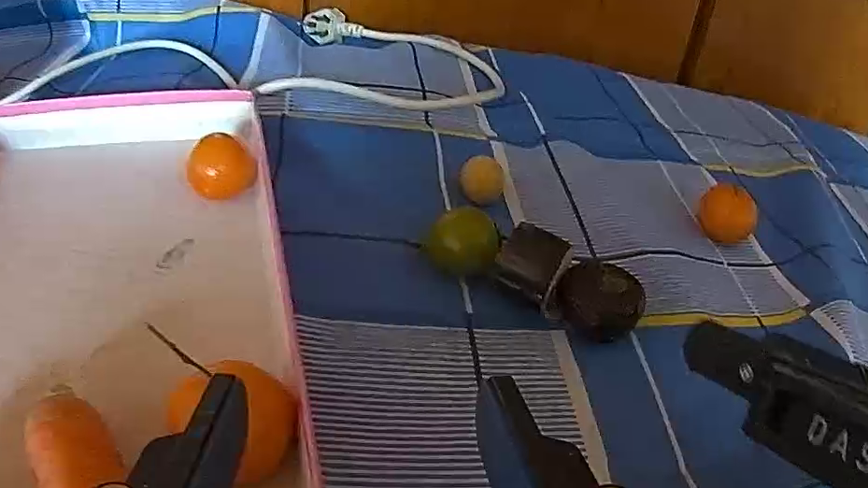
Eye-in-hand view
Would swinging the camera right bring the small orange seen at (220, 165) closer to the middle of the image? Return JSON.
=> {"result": "no"}
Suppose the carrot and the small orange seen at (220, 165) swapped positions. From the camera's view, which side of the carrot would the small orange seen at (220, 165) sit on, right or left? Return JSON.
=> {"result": "left"}
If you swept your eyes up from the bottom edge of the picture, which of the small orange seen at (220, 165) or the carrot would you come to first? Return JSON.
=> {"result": "the carrot"}
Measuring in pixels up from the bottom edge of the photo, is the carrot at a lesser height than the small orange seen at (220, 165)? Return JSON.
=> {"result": "yes"}
